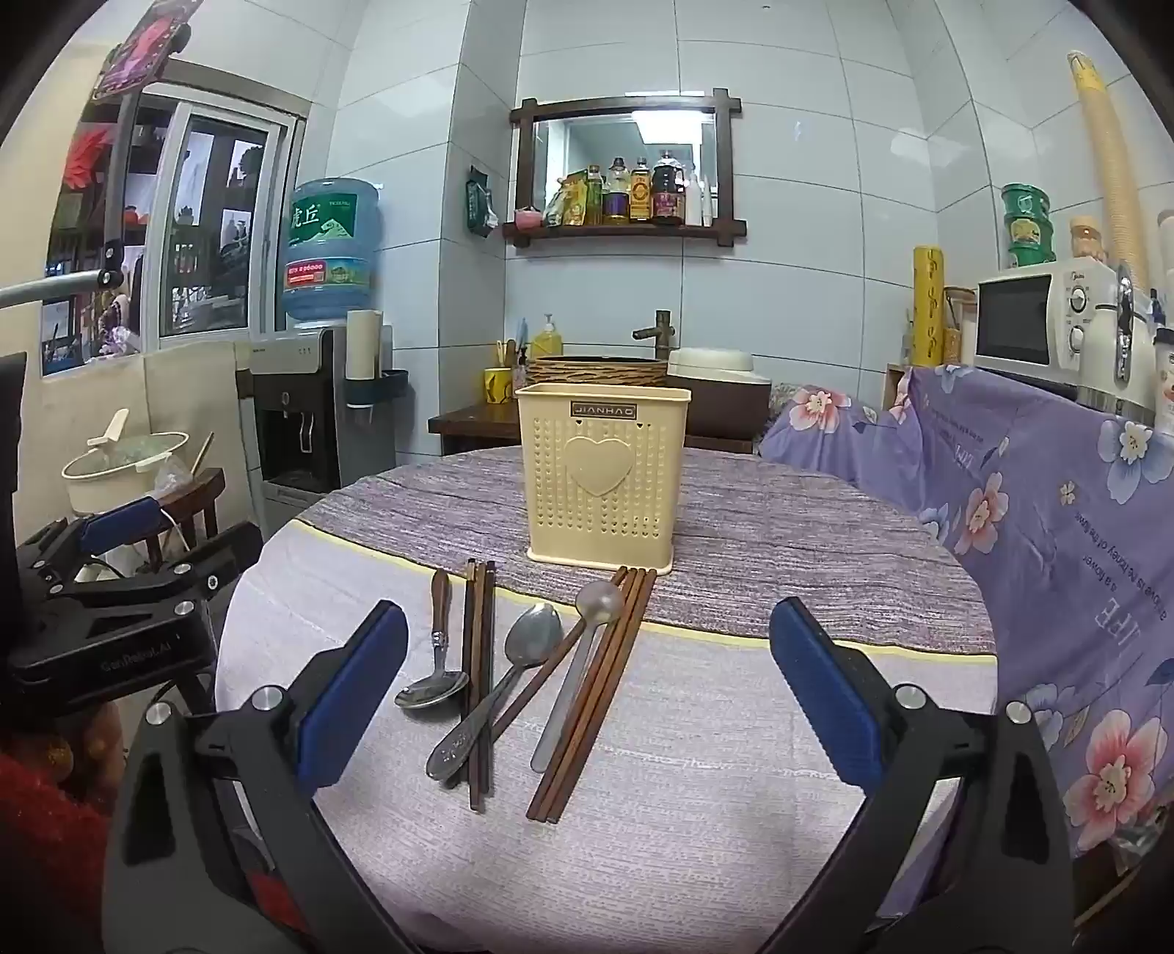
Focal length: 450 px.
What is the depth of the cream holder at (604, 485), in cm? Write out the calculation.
Real size ~ 13.1 cm
Opposite edges: (524, 468), (680, 482)
Apparent size = sqrt((680 - 524)**2 + (482 - 468)**2) = 157 px
Distance from the camera = focal length * real size / apparent size = 450 * 13.1 / 157 = 37.5 cm
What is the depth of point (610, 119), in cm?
117.4
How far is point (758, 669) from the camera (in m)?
0.259
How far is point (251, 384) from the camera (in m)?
0.966
